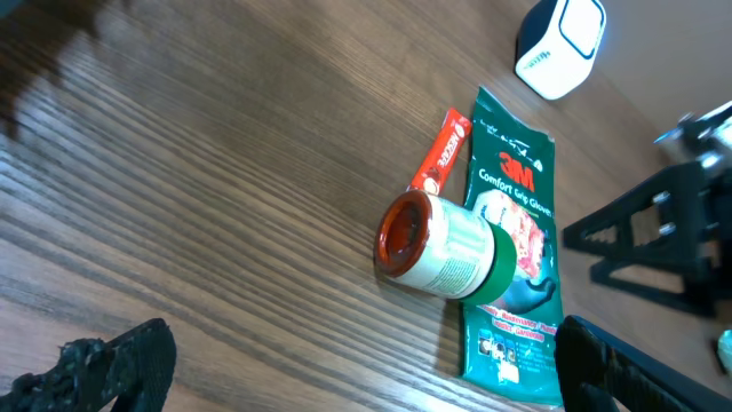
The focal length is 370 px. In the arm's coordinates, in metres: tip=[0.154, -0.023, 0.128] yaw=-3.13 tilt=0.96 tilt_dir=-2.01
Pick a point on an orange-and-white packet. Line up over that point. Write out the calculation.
Orange-and-white packet: pixel (430, 177)
Spot straight below the gripper: (232, 344)
Gap right in the image ~ 0.148 m
Gap up in the image ~ 0.138 m
Image right, in the arm's axes = (cos(yaw), sin(yaw)) = (cos(-3.13), sin(-3.13)) = (-1.000, -0.012)
Image up, in the arm's axes = (-sin(yaw), cos(yaw)) = (0.012, -1.000)
Move = gap right * image right + gap up * image up = 0.148 * (-1.000, -0.012) + 0.138 * (0.012, -1.000) = (-0.146, -0.140) m
Goal = tip + move = (0.154, -0.023) + (-0.146, -0.140) = (0.008, -0.163) m
Length of the move = sqrt((-0.146)**2 + (-0.140)**2) = 0.202 m
Lined up before the move (within 0.02 m)? 0.202 >= 0.02, so no
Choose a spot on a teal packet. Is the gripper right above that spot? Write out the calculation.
Teal packet: pixel (511, 324)
Spot straight below the gripper: (232, 344)
Gap right in the image ~ 0.229 m
Gap up in the image ~ 0.019 m
Image right, in the arm's axes = (cos(yaw), sin(yaw)) = (cos(-3.13), sin(-3.13)) = (-1.000, -0.012)
Image up, in the arm's axes = (-sin(yaw), cos(yaw)) = (0.012, -1.000)
Move = gap right * image right + gap up * image up = 0.229 * (-1.000, -0.012) + 0.019 * (0.012, -1.000) = (-0.229, -0.022) m
Goal = tip + move = (0.154, -0.023) + (-0.229, -0.022) = (-0.075, -0.045) m
Length of the move = sqrt((-0.229)**2 + (-0.022)**2) = 0.230 m
Lined up (within 0.02 m)? 0.230 >= 0.02, so no
